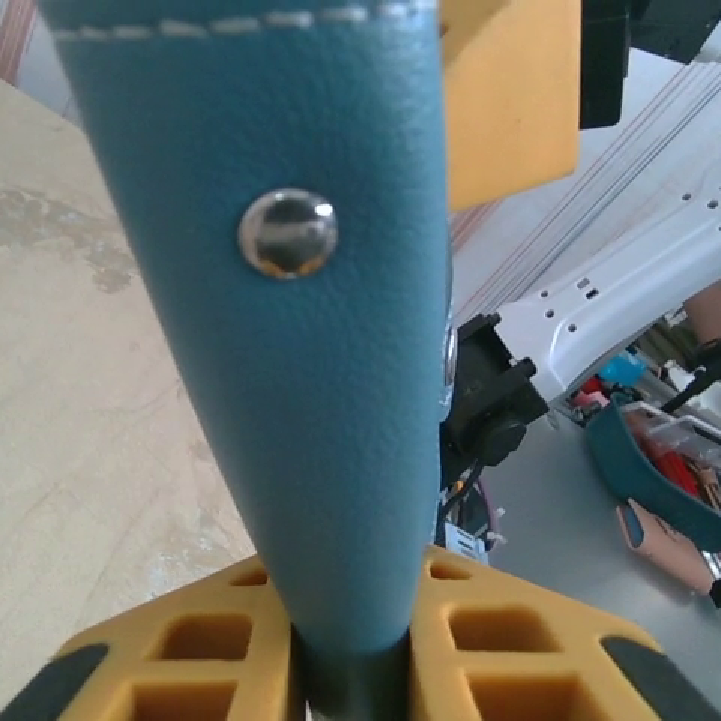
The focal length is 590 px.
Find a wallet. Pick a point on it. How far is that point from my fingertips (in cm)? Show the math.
Where the fingertips would meet: at (347, 570), depth: about 9.4 cm
Wallet: at (654, 539), depth: about 65.0 cm
Forward = object depth - fingertip depth = 65.0 - 9.4 = 55.6 cm
Right of the fingertips: about 34.8 cm
Down from the fingertips: about 17.1 cm
Total distance = sqrt(forward^2 + right^2 + down^2) = sqrt(55.6^2 + 34.8^2 + 17.1^2) = 67.8 cm
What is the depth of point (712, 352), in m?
0.879
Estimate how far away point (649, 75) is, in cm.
60.5
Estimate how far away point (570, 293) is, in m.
0.411
